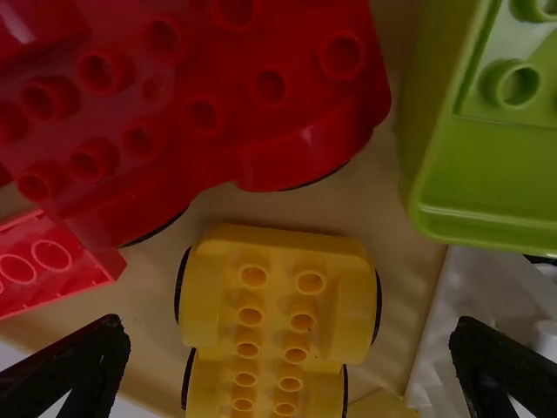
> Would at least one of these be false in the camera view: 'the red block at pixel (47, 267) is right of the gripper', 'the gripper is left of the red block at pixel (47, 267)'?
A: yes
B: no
A
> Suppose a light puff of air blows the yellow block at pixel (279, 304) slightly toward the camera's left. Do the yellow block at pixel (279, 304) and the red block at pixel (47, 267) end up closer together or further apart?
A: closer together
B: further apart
A
